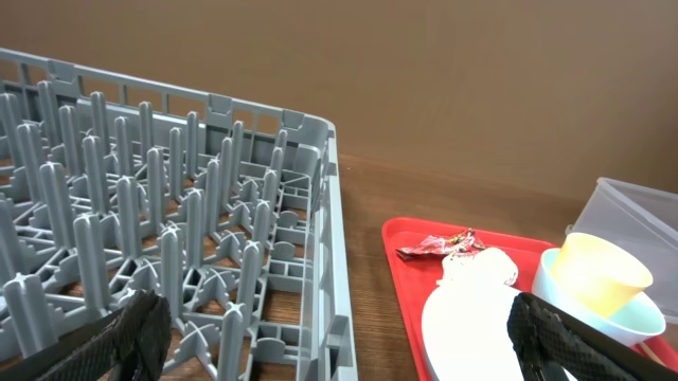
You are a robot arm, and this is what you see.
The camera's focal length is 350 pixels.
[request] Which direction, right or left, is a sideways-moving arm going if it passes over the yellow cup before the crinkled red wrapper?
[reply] left
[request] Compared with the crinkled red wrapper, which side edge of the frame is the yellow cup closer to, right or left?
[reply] right
